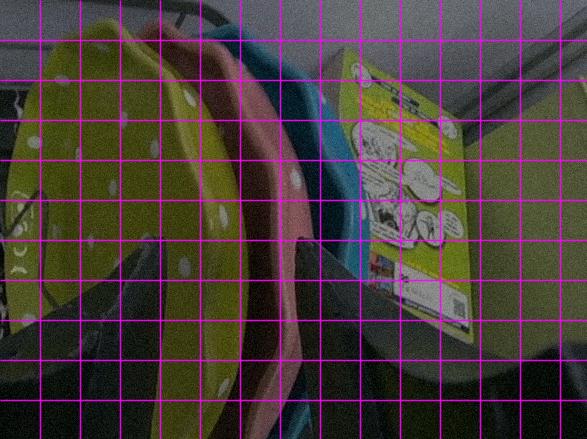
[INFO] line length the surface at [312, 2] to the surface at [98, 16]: 0.15 metres
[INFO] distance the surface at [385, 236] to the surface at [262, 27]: 0.17 metres
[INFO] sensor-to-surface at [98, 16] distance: 0.31 metres
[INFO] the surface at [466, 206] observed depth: 0.45 metres
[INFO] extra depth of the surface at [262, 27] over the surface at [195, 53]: 0.18 metres
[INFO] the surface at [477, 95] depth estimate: 0.60 metres
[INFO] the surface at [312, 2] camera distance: 0.37 metres
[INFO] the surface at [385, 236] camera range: 0.38 metres
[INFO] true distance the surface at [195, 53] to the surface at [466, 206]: 0.31 metres
